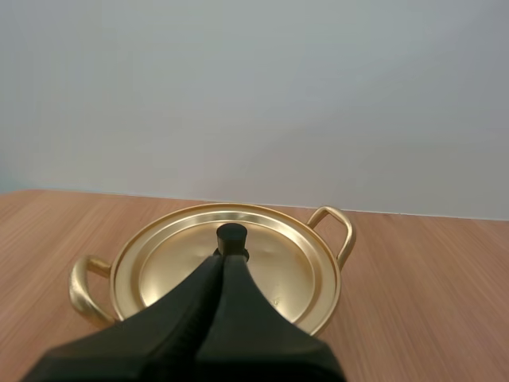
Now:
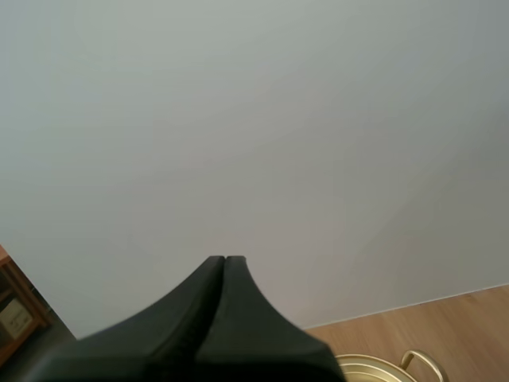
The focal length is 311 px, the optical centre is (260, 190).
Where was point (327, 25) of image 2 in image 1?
out of view
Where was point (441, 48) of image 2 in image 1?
out of view
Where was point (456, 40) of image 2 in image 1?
out of view
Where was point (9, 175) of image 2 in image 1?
out of view
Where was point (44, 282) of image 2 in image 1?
out of view
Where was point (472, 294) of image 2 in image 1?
[390, 215]
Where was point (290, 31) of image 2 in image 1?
out of view
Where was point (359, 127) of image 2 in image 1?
out of view
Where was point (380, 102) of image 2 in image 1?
out of view
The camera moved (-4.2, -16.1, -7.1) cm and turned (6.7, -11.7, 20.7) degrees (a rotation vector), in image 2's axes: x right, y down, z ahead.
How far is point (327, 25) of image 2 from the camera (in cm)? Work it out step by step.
In image 1: out of view, so can't triangulate
Estimated depth ≈ 33.9 cm
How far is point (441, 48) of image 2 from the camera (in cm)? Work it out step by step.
In image 1: out of view, so can't triangulate
Estimated depth ≈ 34.6 cm
